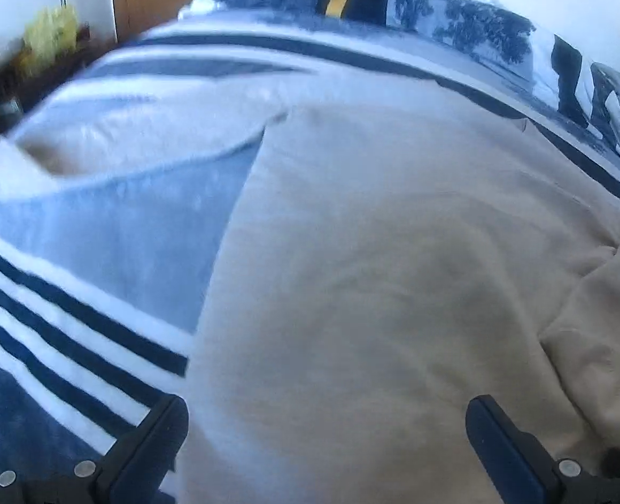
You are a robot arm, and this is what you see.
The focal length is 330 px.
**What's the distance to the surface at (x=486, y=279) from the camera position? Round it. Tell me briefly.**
Estimated at 8 inches.

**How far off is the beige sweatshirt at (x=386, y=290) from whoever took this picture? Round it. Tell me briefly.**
Approximately 8 inches.

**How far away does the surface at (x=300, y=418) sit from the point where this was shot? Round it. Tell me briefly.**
I'd estimate 6 inches.

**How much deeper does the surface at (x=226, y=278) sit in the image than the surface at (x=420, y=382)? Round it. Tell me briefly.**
I'd say 1 inch.

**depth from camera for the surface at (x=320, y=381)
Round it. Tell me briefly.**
The surface at (x=320, y=381) sits about 6 inches away.

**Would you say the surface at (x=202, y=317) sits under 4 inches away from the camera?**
No

